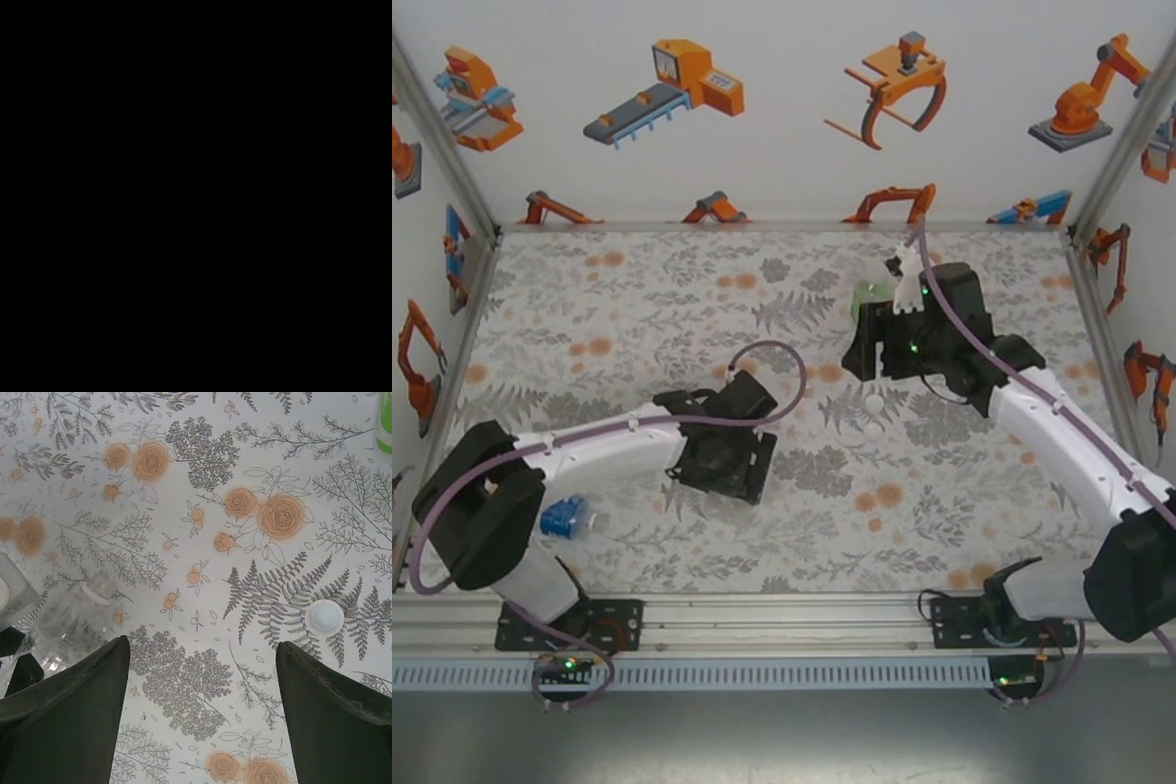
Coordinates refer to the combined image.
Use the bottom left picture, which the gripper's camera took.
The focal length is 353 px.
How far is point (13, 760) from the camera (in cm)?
6.1
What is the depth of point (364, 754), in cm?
6.7
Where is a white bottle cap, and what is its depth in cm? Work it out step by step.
Position in the image: (323, 617)
Opposite edges: (305, 619), (344, 619)
Span in pixels = 344 − 305 = 39 px
Physical span ≈ 3.1 cm
Distance = focal length × physical span ÷ span in pixels = 353 × 3.1 ÷ 39 = 28.1 cm
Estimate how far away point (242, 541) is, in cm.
32.5
